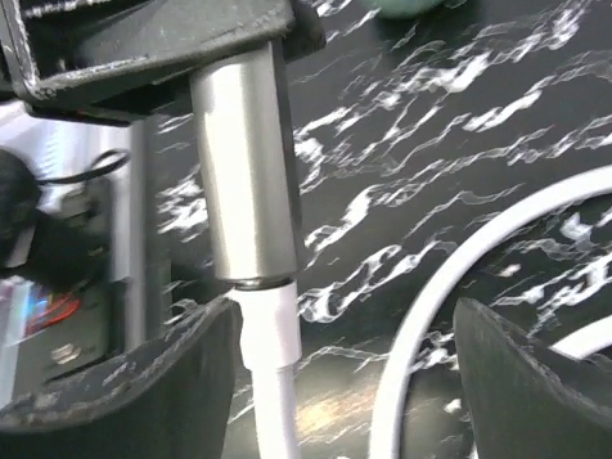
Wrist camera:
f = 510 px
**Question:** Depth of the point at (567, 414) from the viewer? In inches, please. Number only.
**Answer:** 2.4

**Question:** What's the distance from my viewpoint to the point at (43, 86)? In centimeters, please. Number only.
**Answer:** 15.8

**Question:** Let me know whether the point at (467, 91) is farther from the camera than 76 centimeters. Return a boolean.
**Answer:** False

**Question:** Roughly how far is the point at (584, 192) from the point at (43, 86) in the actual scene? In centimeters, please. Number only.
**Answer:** 28.6

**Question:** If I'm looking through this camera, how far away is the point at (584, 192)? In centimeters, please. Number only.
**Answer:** 29.6

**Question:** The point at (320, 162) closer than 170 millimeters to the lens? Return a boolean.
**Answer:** False

